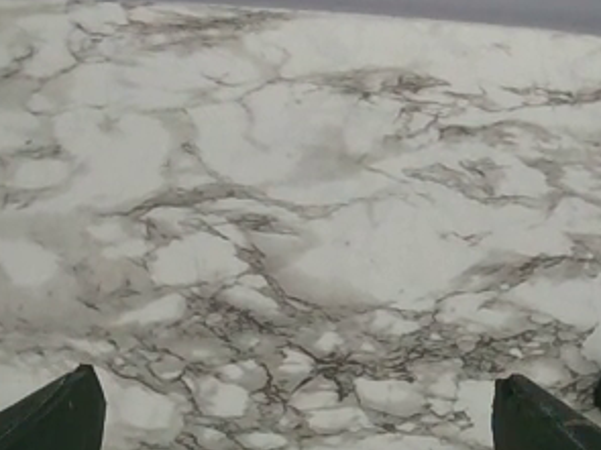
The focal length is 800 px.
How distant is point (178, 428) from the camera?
1.399 ft

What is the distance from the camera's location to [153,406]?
1.426ft

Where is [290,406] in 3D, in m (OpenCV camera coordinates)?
(-0.005, 0.101, 0.438)

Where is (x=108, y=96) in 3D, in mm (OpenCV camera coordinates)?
(-136, -91, 585)

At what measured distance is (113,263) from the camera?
1.619 ft

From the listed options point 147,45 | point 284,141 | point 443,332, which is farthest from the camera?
point 147,45

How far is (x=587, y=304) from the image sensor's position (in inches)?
19.32

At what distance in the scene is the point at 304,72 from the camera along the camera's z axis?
61.1 cm

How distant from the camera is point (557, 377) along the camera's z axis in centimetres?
45.7

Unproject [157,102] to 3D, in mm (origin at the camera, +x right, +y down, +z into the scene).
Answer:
(-101, -86, 584)

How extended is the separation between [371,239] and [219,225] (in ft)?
0.323

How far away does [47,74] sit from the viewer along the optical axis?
59.7 cm

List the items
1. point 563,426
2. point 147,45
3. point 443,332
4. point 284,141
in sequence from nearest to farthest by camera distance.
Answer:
1. point 563,426
2. point 443,332
3. point 284,141
4. point 147,45

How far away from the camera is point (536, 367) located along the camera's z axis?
46.0 centimetres

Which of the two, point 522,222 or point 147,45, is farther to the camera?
point 147,45

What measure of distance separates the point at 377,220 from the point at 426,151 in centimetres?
7.5

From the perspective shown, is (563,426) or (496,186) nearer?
(563,426)

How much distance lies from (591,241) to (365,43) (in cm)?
23.7

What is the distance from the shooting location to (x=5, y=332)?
1.505 ft

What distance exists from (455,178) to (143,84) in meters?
0.235

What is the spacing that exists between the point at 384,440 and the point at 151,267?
6.96 inches

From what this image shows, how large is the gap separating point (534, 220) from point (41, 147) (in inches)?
13.22

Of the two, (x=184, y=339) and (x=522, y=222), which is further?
(x=522, y=222)
